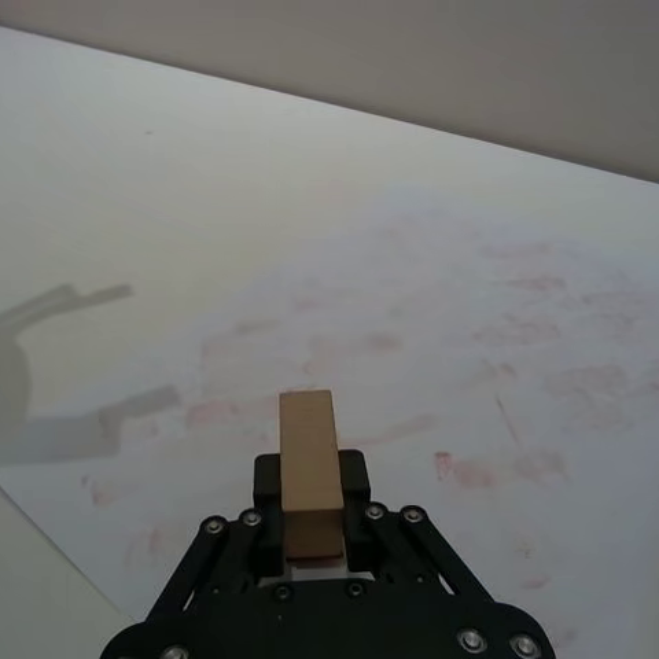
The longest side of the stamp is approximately 5 cm.
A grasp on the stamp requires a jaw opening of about 2 cm.
